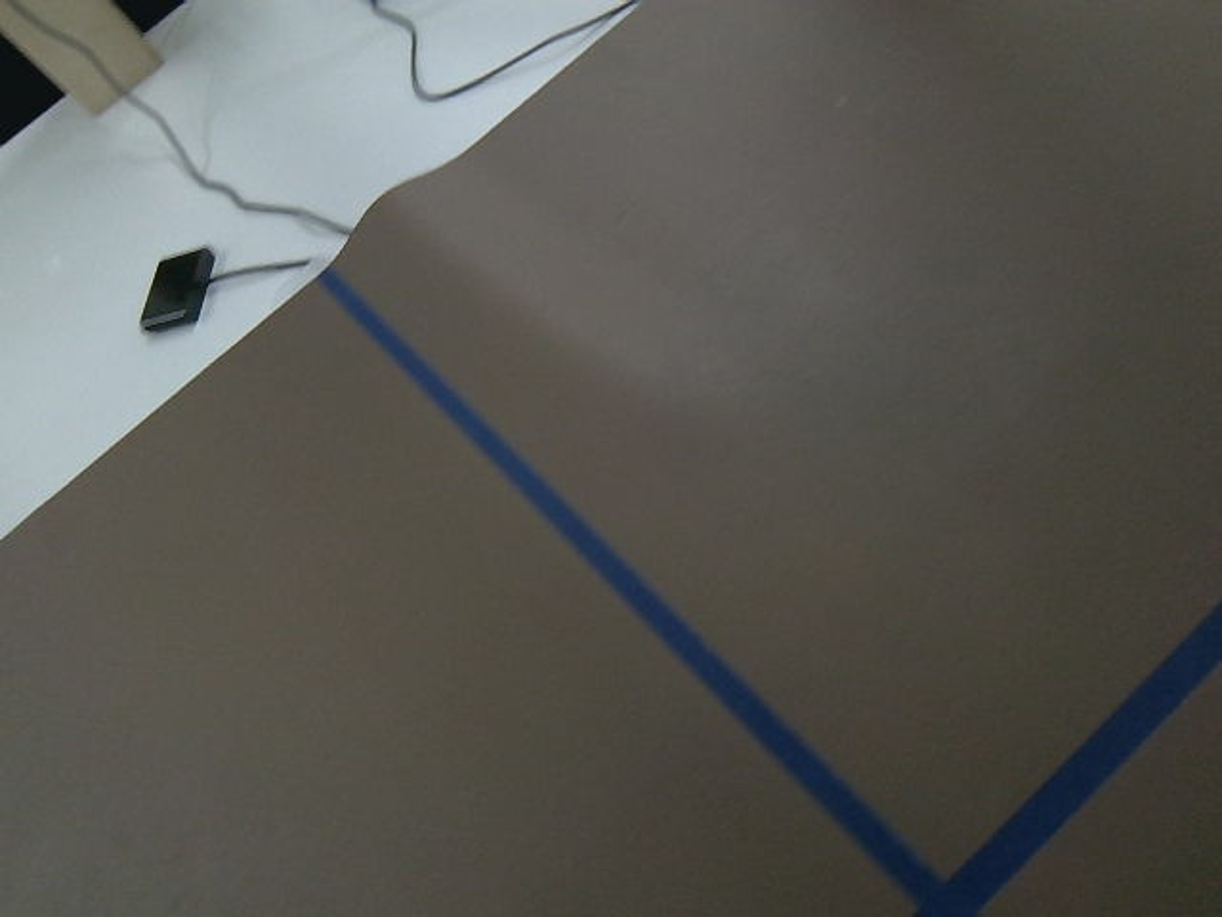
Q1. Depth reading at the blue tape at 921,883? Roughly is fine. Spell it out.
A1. Ten inches.

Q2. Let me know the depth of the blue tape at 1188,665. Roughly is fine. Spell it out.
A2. Ten inches.

